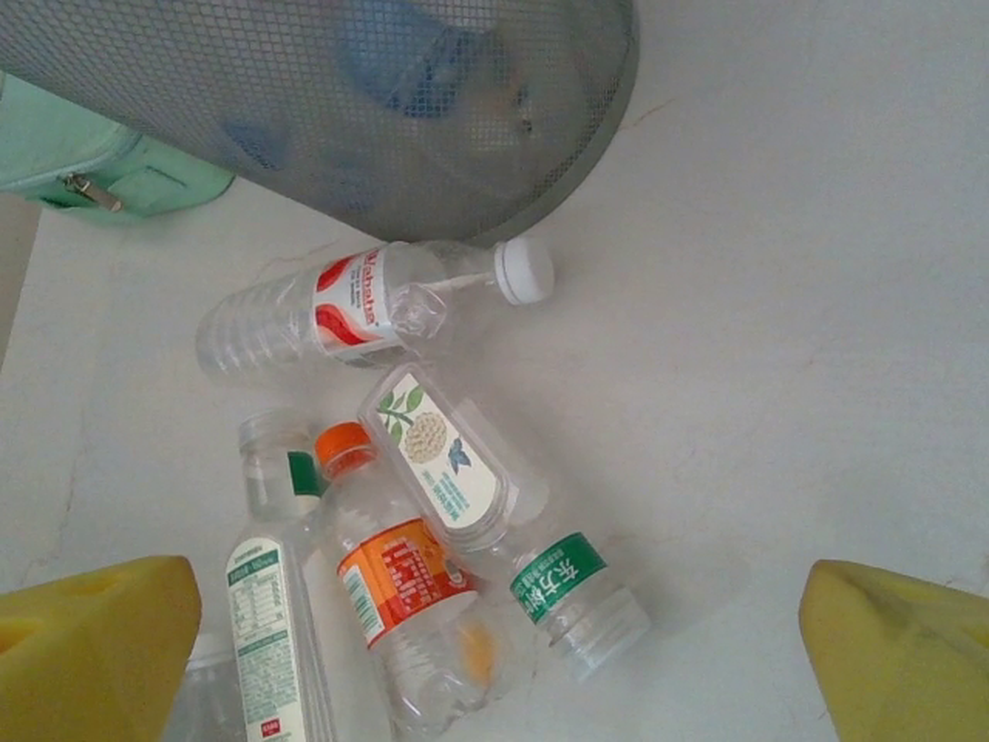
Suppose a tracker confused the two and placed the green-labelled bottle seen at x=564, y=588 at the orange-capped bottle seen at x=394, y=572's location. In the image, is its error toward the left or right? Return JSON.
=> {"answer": "left"}
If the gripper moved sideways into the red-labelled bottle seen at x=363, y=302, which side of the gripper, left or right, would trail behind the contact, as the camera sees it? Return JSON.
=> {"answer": "right"}
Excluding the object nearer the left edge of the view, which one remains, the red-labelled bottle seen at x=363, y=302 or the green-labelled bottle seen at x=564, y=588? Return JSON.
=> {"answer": "the green-labelled bottle"}
